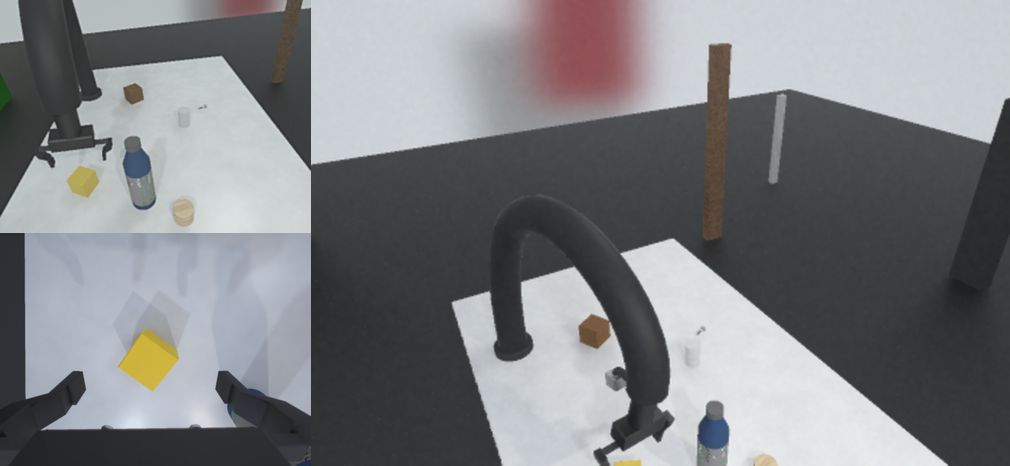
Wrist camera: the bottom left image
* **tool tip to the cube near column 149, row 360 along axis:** 42mm
